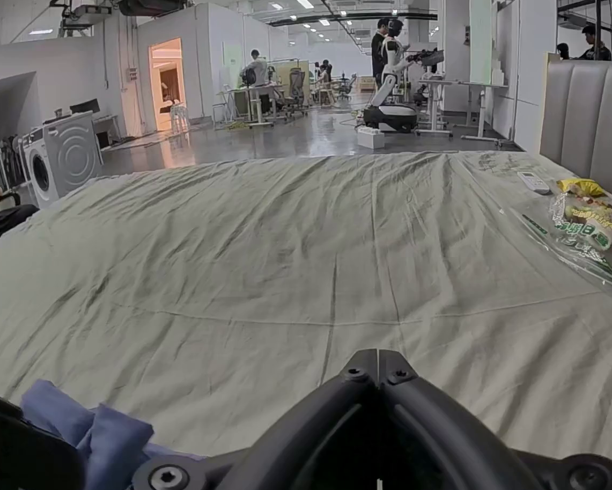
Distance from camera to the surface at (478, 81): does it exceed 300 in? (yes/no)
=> No
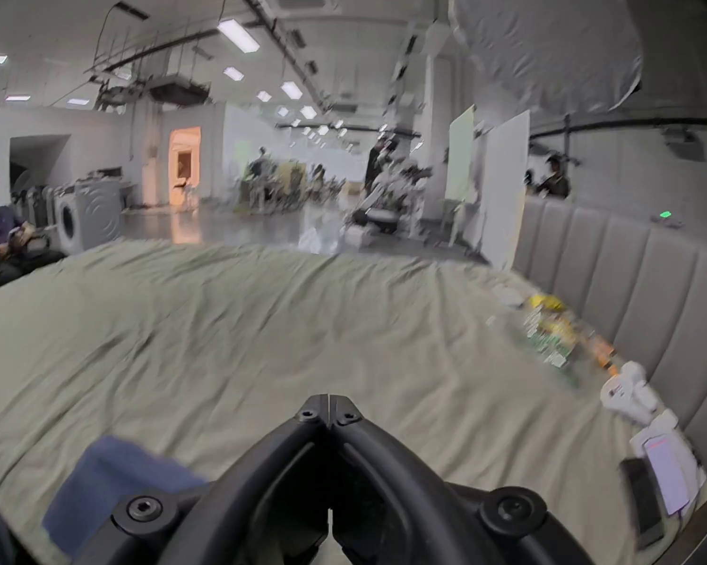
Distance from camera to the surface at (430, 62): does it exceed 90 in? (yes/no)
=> Yes
